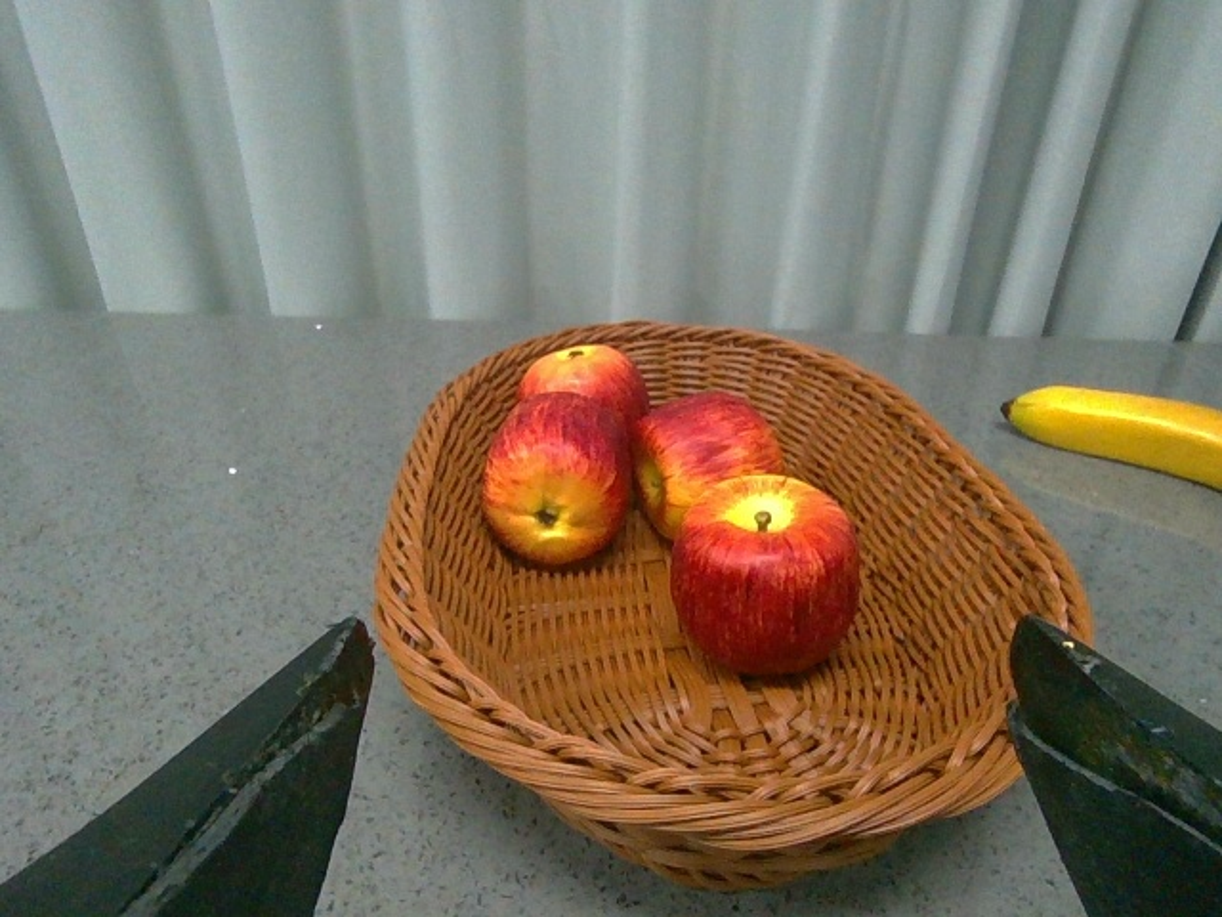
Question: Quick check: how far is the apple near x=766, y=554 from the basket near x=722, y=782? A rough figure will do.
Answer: about 9 cm

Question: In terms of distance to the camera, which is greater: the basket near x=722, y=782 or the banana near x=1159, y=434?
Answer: the banana

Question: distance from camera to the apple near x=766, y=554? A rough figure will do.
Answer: about 25 cm

